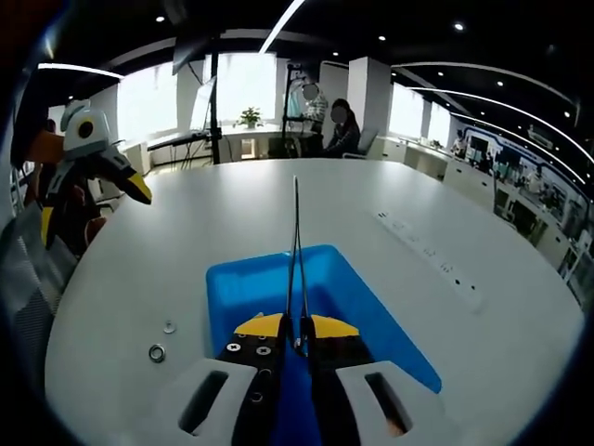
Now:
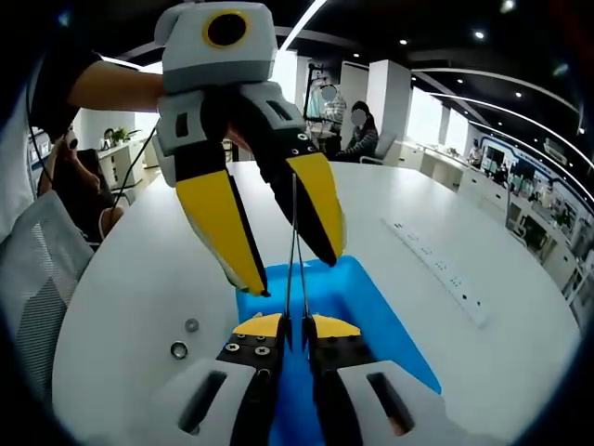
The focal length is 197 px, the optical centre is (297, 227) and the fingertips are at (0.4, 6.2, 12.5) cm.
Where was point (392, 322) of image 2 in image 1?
[380, 314]
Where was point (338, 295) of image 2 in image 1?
[319, 286]
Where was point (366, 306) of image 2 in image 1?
[350, 297]
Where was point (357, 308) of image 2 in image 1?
[341, 299]
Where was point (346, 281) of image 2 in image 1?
[327, 272]
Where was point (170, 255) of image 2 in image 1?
[151, 257]
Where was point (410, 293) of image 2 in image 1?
[399, 281]
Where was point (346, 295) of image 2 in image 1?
[328, 285]
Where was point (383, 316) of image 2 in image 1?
[370, 307]
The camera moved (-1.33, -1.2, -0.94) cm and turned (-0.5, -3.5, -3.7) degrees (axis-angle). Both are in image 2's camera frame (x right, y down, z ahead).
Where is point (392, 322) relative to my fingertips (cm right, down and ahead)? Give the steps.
In image 1: (380, 314)
Lens distortion: too large to triangulate
Depth by eye ≈ 13.7 cm
Right of the camera ≈ 7.9 cm
Down from the camera ≈ 8.0 cm
Offset = (right, down, depth) − fingertips = (7.9, 8.0, 13.7) − (0.4, 6.2, 12.5) = (7.5, 1.8, 1.2) cm
Between the fingers? no
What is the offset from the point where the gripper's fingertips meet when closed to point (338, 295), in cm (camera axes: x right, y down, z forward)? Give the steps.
In image 1: (319, 286)
Lens distortion: too large to triangulate
Depth by eye ≈ 20.9 cm
Right of the camera ≈ 4.6 cm
Down from the camera ≈ 7.6 cm
Offset = (right, down, depth) − fingertips = (4.6, 7.6, 20.9) − (0.4, 6.2, 12.5) = (4.2, 1.4, 8.4) cm
Between the fingers? no
